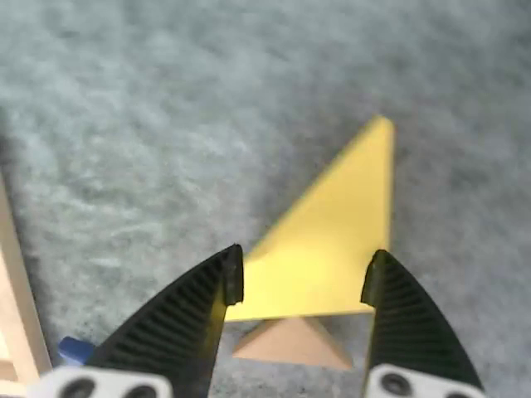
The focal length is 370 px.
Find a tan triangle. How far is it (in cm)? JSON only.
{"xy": [290, 342], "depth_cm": 15.2}
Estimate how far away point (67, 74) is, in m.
0.111
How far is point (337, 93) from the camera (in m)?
0.112
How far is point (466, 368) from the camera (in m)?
0.078
